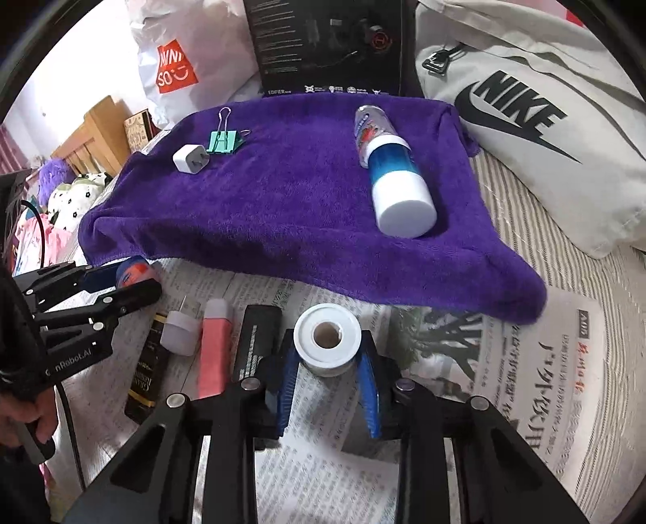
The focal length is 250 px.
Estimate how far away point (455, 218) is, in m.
0.138
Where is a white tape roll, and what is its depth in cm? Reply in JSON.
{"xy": [326, 331], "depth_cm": 10.8}
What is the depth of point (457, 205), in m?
0.139
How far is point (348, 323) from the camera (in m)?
0.104
